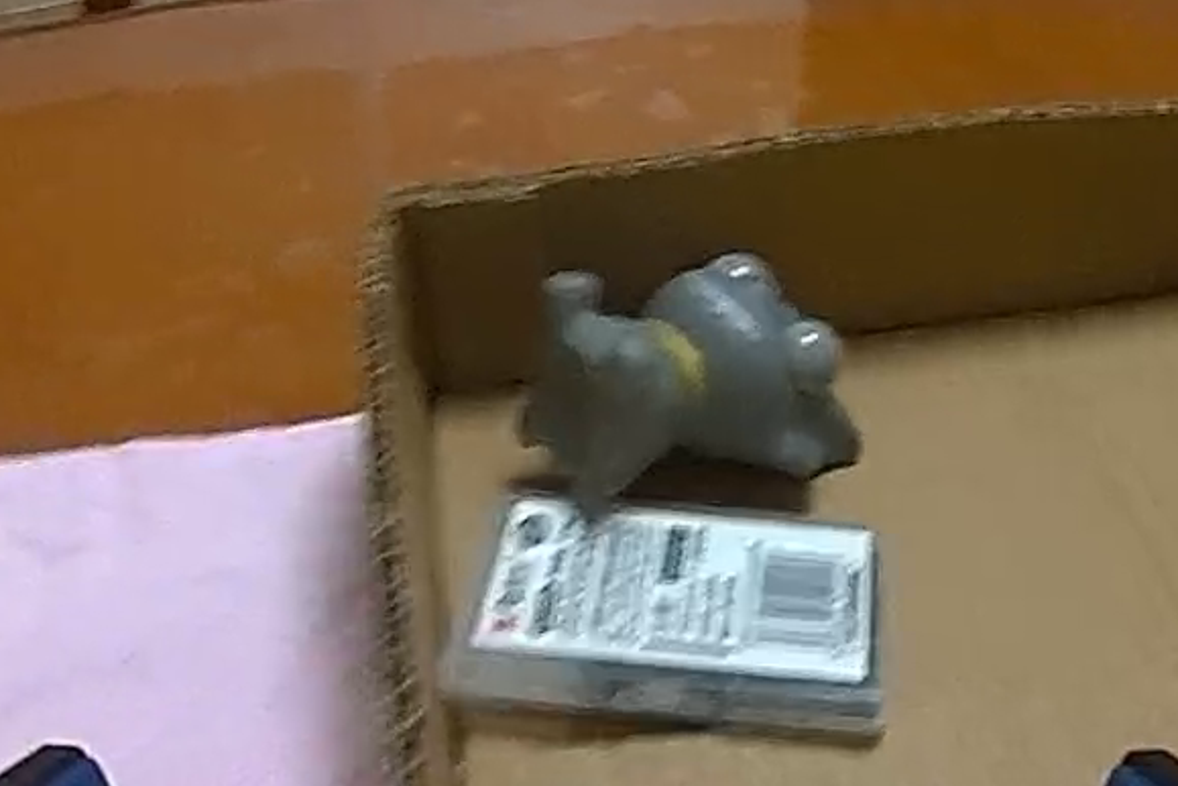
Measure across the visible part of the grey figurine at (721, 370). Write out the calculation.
True span ≈ 7.0 cm
Edge pixels: (526, 402), (840, 351)
Span in the image = √((840 - 526)² + (402 - 351)²) = 318 px
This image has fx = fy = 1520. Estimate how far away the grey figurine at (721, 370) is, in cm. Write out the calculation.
Depth = focal length × true span / span in the image = 1520 × 7.0 / 318 = 33.5 cm
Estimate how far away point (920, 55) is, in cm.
52.3
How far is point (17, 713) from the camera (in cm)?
32.0
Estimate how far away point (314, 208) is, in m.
0.461
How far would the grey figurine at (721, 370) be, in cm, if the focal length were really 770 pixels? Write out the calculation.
Depth = focal length × true span / span in the image = 770 × 7.0 / 318 = 16.9 cm
